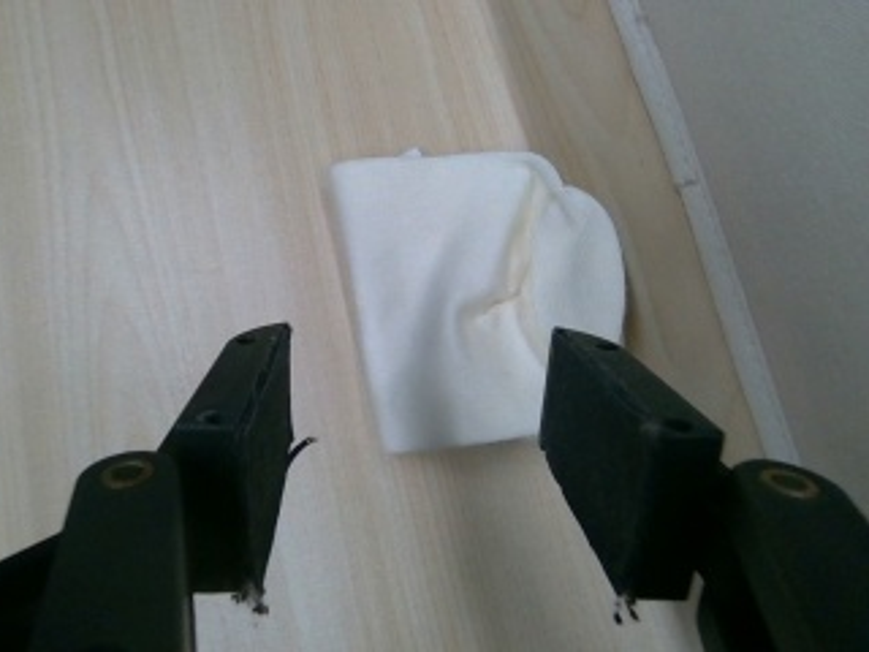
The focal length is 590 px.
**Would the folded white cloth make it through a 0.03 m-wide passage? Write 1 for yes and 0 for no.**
0

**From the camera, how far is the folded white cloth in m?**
roughly 0.177 m

